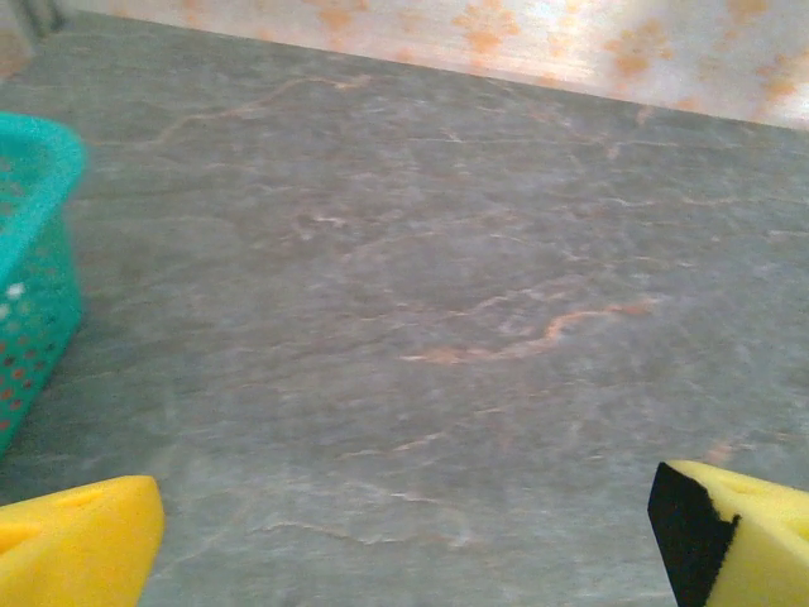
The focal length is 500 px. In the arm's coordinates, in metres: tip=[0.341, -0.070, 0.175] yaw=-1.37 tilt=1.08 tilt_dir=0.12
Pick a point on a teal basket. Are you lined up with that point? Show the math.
Teal basket: pixel (41, 152)
Where the gripper would land, going straight down: (360, 587)
Gap right in the image ≈ -0.156 m
Gap up in the image ≈ 0.157 m
Image right, in the arm's axes = (cos(yaw), sin(yaw)) = (cos(-1.37), sin(-1.37)) = (0.199, -0.980)
Image up, in the arm's axes = (-sin(yaw), cos(yaw)) = (0.980, 0.199)
Move = gap right * image right + gap up * image up = -0.156 * (0.199, -0.980) + 0.157 * (0.980, 0.199) = (0.123, 0.184) m
Target = tip + move = (0.341, -0.070) + (0.123, 0.184) = (0.464, 0.114) m
Length of the move = sqrt(0.123^2 + 0.184^2) = 0.221 m
Lined up (within 0.02 m)? 0.221 >= 0.02, so no
